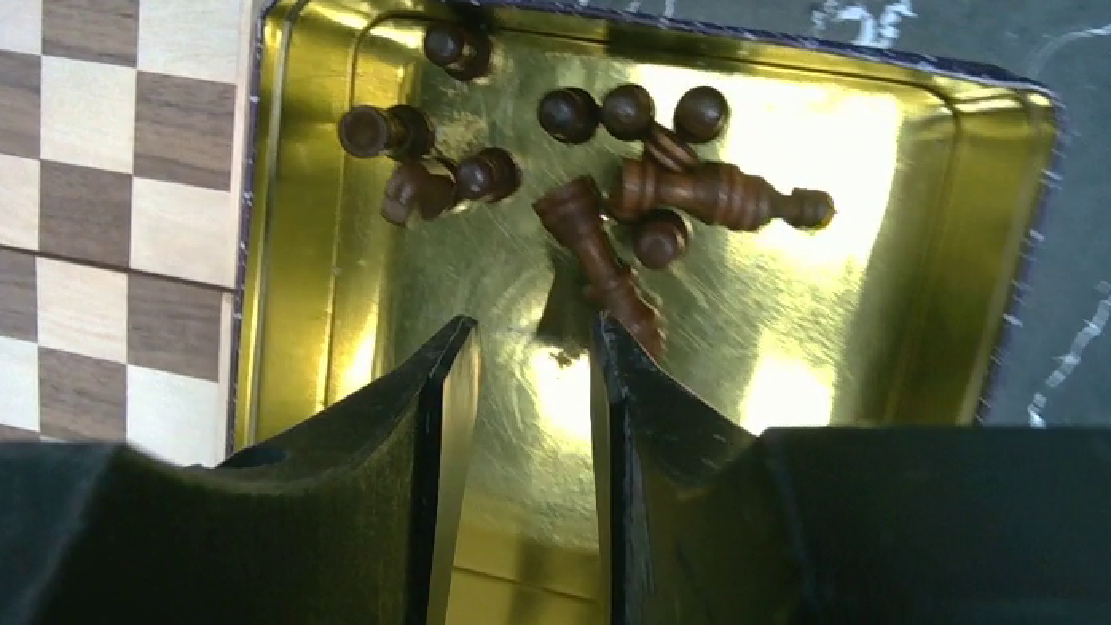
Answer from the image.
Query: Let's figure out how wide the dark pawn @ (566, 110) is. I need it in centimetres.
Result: roughly 1.6 cm
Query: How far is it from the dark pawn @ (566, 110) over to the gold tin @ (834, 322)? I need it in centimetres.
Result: roughly 9.6 cm
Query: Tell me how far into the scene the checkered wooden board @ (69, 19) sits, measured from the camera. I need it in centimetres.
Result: roughly 19.2 cm
